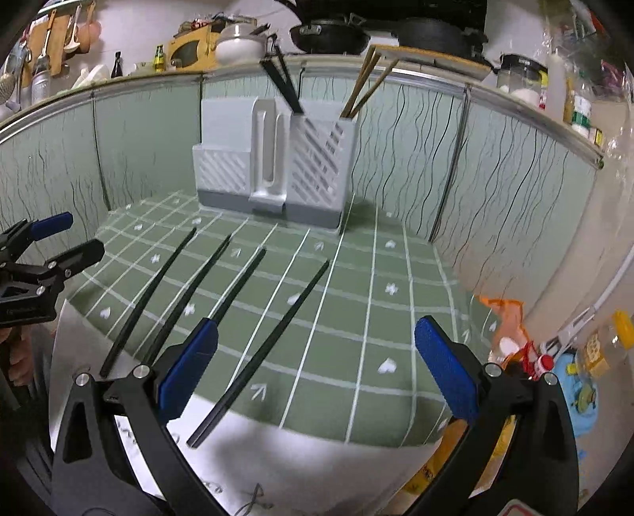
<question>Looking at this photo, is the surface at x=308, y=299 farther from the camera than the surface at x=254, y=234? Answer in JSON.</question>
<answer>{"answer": false}</answer>
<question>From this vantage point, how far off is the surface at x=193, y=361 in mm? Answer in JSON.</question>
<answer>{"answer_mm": 80}</answer>
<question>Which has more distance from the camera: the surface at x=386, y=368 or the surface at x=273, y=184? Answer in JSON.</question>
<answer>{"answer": "surface at x=273, y=184"}</answer>
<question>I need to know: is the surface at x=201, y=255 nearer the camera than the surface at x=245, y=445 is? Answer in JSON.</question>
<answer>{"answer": false}</answer>
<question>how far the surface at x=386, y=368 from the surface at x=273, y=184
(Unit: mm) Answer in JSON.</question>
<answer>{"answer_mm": 270}</answer>
